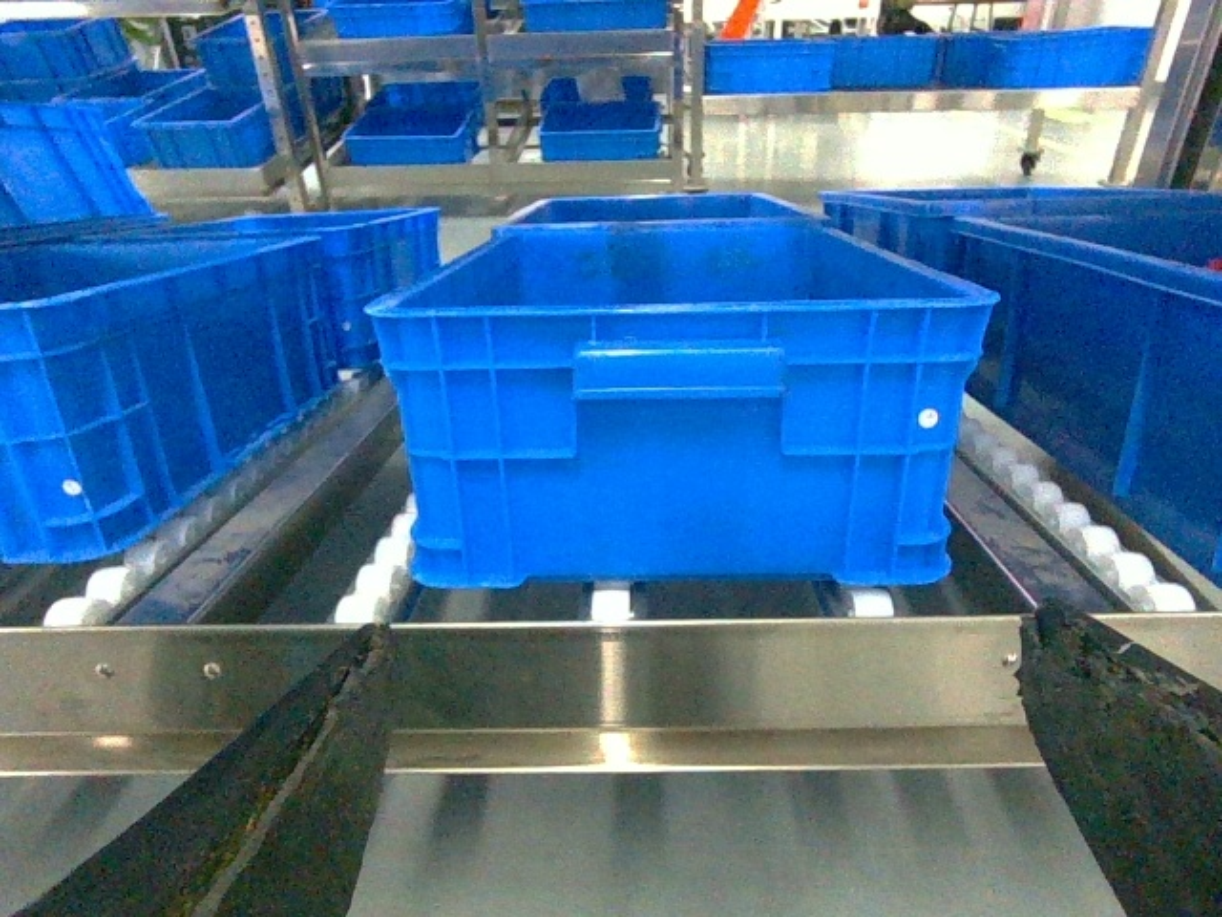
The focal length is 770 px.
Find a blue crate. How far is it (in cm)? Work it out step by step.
Location: (671, 404)
Endpoints: (398, 393), (963, 390)
Size in the image = √((963 - 398)² + (393 - 390)²) = 565 px
Actual size ≈ 28.9 cm
Distance = focal length × actual size / size in the image = 770 × 28.9 / 565 = 39.4 cm
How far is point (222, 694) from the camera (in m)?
0.396
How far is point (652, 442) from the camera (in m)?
0.397
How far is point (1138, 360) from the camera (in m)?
0.498
